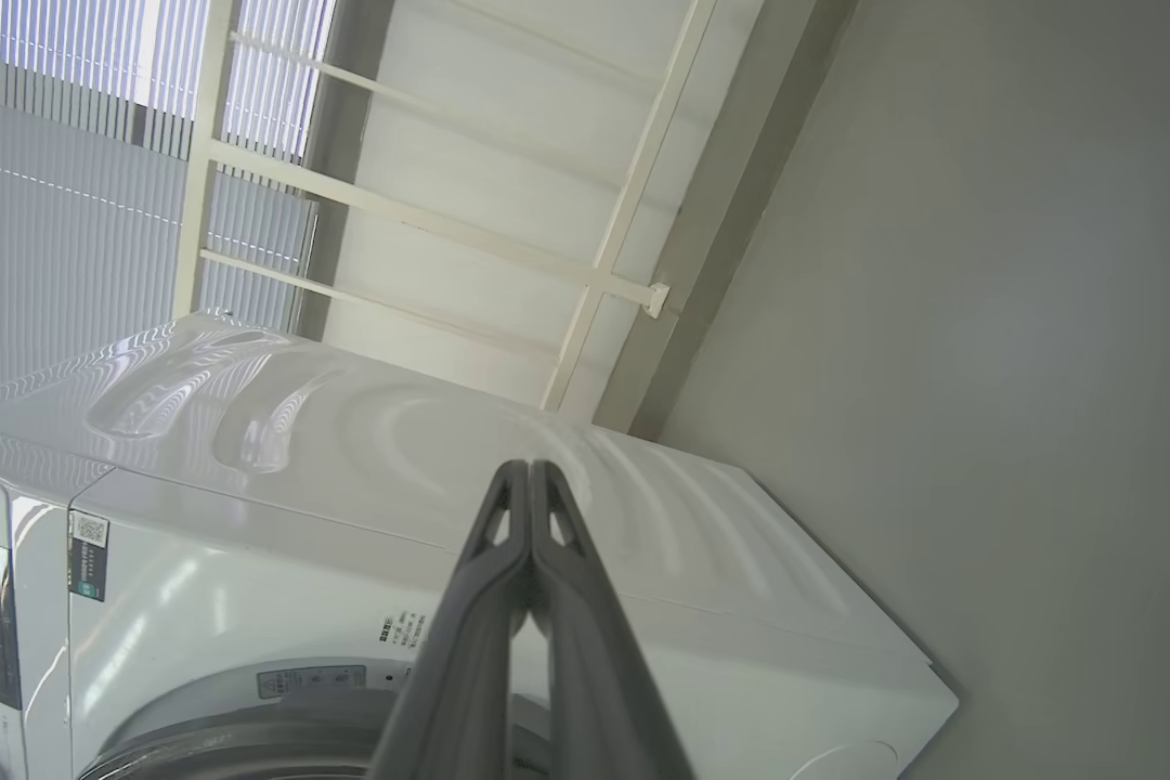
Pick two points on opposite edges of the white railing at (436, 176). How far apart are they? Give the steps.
True size: about 79.2 cm
Edge pixels: (191, 142), (638, 205)
Apparent size = sqrt((638 - 191)^2 + (205 - 142)^2) = 451 px
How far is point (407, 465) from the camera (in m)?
0.47
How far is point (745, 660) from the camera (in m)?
0.37
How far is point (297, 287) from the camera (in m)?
1.10
